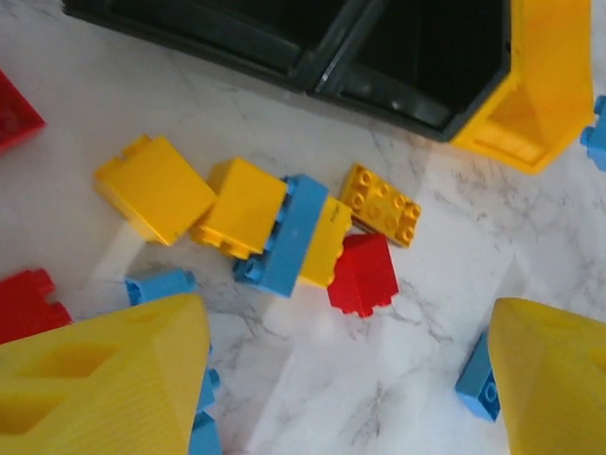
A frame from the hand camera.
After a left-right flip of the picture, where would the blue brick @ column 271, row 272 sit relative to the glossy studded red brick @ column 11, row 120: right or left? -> left
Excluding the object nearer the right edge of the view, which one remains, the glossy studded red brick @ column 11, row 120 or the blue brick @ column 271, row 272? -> the glossy studded red brick
